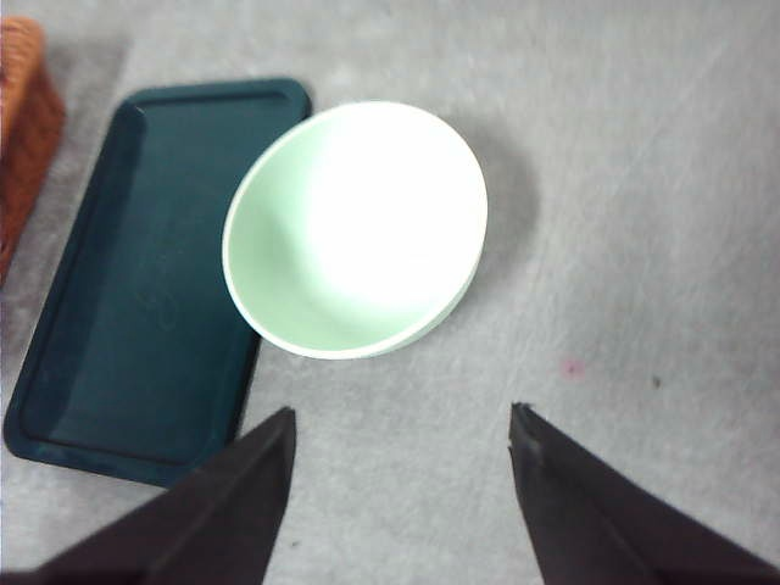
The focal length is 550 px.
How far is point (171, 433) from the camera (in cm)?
31.5
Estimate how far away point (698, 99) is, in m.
0.295
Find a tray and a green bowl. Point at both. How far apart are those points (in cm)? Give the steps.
Tray: pixel (134, 279), depth: about 35.9 cm
Green bowl: pixel (355, 227), depth: about 33.3 cm
Offset in the image plane: about 14.8 cm
Depth offset = 35.9 - 33.3 = 2.6 cm
Total distance = sqrt(offset in the image plane^2 + depth offset^2) = sqrt(14.8^2 + 2.6^2) = 15.0 cm
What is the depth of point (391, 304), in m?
0.308
